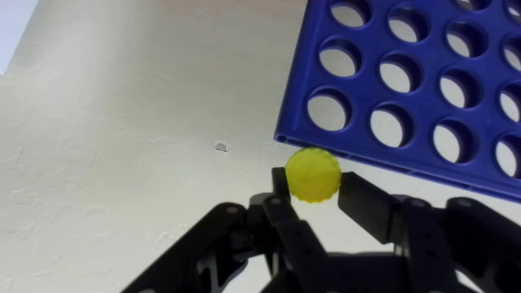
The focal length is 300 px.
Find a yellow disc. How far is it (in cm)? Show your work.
Location: (313, 173)
Edges: (309, 147), (317, 202)
Apparent span = sqrt((317 - 309)**2 + (202 - 147)**2) = 56 px
Actual span ~ 3.0 cm
Depth = focal length * actual span / apparent span = 300 * 3.0 / 56 = 16.1 cm
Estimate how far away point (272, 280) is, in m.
0.086
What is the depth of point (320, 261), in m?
0.082
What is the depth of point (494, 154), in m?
0.164
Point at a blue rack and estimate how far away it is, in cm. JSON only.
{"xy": [425, 106], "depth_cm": 16.6}
